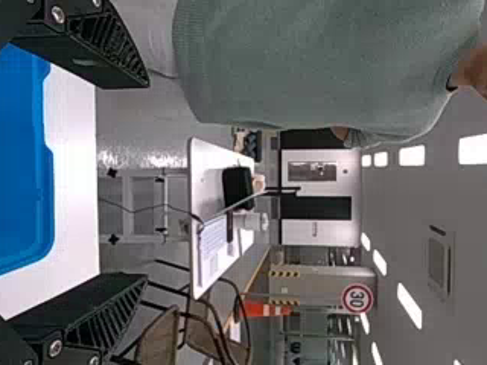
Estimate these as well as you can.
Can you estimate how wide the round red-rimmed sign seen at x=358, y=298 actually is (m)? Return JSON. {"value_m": 0.45}
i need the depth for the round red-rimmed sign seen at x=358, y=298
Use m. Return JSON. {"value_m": 4.79}
